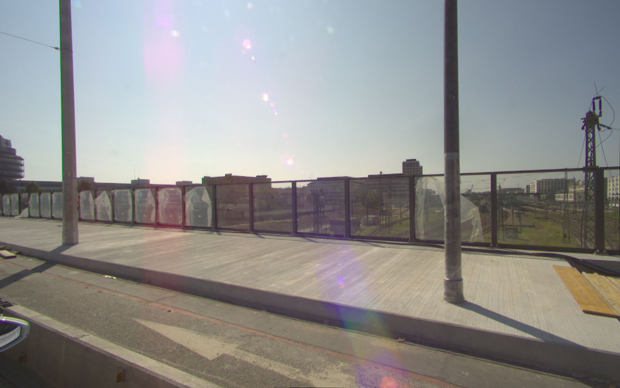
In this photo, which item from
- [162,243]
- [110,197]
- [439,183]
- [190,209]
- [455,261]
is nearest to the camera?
[455,261]

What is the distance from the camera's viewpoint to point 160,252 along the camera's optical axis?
822 cm

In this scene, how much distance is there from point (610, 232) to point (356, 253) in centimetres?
545

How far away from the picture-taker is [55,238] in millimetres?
11223

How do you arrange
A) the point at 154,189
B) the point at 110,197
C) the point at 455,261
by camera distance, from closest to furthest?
the point at 455,261 → the point at 154,189 → the point at 110,197

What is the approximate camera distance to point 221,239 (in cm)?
1021

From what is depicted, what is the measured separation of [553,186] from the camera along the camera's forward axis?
730 cm

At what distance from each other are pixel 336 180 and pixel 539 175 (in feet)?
17.3

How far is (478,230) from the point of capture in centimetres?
803

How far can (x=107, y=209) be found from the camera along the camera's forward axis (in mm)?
17344

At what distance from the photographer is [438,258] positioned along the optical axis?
6760 mm

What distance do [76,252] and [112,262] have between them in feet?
7.58

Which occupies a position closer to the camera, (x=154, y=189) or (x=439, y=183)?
(x=439, y=183)

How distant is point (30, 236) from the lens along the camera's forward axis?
1191 centimetres

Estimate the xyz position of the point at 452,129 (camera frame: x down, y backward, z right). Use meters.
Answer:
(-0.89, -4.16, 1.86)

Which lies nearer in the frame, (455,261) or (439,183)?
(455,261)

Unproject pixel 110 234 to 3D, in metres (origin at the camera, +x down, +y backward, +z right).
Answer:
(1.26, -12.06, -7.61)

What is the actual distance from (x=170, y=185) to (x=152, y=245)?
608cm

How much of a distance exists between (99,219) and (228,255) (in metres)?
14.7

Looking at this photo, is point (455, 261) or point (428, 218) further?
point (428, 218)

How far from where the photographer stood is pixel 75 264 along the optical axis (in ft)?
26.5

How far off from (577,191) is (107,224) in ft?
60.7

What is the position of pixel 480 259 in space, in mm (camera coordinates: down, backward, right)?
(1198, -6677, 3587)
